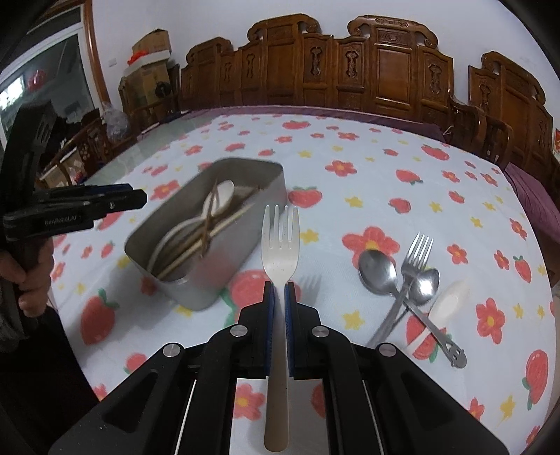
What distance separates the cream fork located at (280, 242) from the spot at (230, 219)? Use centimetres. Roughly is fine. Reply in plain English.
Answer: Straight-line distance, the cream fork located at (280, 242) to the spot at (230, 219): 16 centimetres.
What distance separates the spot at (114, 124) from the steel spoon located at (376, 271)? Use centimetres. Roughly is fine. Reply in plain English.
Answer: Straight-line distance, the spot at (114, 124) to the steel spoon located at (376, 271): 212 centimetres.
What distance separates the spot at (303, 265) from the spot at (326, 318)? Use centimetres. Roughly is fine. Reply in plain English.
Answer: Straight-line distance, the spot at (303, 265) to the spot at (326, 318): 6 centimetres.
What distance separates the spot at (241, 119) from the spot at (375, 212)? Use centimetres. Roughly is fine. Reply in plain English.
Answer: Straight-line distance, the spot at (241, 119) to the spot at (375, 212): 59 centimetres.
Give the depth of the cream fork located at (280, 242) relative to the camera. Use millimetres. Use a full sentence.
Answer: In camera coordinates, the cream fork located at (280, 242) has a depth of 144 millimetres.
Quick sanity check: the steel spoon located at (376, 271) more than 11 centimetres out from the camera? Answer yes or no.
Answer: yes
